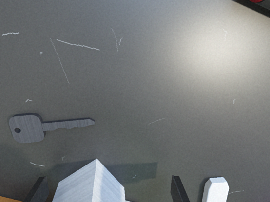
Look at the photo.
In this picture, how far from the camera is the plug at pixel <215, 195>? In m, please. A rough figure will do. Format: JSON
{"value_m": 0.15}
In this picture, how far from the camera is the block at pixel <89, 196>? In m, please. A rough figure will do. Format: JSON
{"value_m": 0.10}
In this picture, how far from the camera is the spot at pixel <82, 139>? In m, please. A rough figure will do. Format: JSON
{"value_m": 0.13}
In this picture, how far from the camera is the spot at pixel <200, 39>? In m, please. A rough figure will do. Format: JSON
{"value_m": 0.11}
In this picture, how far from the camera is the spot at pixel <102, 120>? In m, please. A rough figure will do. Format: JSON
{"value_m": 0.12}
